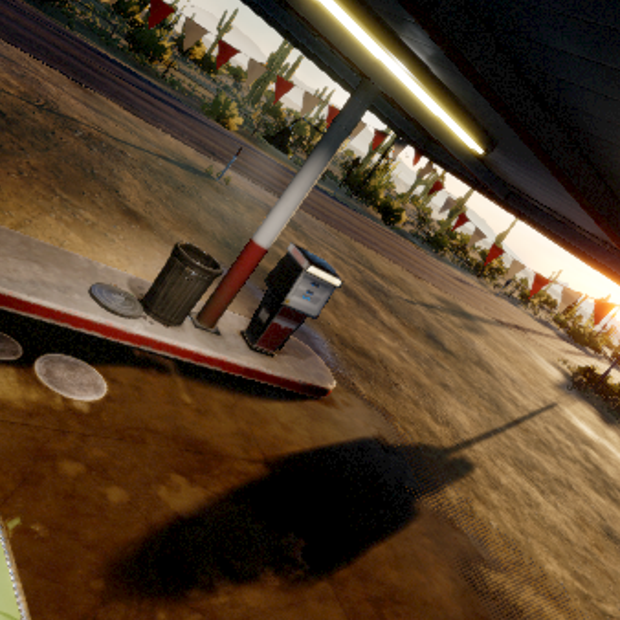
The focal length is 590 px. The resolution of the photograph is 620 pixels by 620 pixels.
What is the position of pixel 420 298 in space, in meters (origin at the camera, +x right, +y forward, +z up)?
(4.14, 20.98, 0.45)

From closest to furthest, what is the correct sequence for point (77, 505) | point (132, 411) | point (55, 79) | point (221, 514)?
point (77, 505) → point (221, 514) → point (132, 411) → point (55, 79)

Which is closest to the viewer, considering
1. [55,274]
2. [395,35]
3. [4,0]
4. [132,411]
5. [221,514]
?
[395,35]

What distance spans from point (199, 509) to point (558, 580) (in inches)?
244

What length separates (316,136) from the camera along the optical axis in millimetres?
65072

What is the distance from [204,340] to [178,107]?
17853 millimetres

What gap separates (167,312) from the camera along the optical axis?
7492 millimetres

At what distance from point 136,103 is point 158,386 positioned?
1391cm

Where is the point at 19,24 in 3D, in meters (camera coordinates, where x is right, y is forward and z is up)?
(-7.95, 17.50, 8.01)

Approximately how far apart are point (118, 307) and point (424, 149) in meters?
6.40

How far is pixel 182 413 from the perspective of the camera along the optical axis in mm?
6531

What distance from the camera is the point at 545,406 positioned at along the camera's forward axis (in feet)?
61.0

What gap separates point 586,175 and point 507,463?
349 inches

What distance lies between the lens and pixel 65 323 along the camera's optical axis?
6628 millimetres

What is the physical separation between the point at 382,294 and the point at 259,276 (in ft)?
20.5

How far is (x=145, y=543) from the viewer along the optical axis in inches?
186

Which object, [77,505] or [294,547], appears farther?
[294,547]

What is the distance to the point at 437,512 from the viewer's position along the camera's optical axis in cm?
824

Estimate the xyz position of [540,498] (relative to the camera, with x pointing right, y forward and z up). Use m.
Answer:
(4.61, 11.23, -3.73)

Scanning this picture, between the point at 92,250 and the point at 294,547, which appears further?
the point at 92,250

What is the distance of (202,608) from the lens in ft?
14.8

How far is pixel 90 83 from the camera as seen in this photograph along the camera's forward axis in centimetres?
1657

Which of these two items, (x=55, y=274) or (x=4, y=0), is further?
(x=4, y=0)
